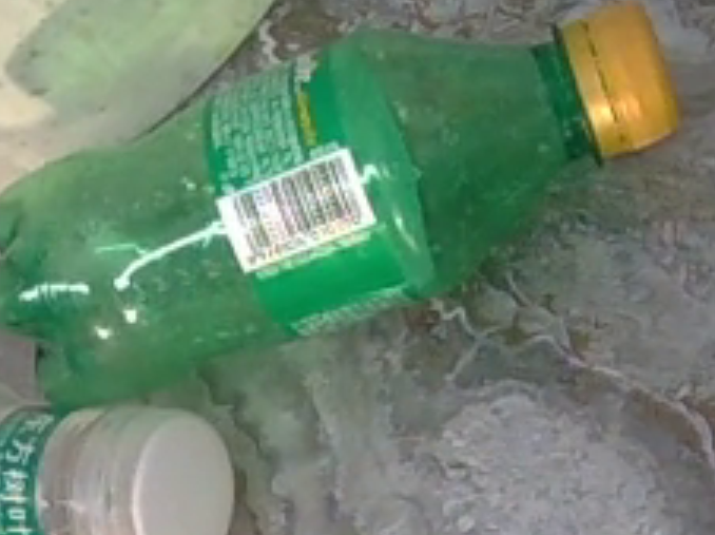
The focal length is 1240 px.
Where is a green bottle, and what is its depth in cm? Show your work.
Location: (333, 188)
Edges: (283, 65), (366, 311)
Apparent size = √((366 − 283)² + (311 − 65)²) = 260 px
Actual size ≈ 5.6 cm
Distance from the camera = focal length × actual size / apparent size = 1240 × 5.6 / 260 = 26.7 cm
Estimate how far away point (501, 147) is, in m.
0.260
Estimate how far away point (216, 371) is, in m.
0.327
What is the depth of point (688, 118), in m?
0.271
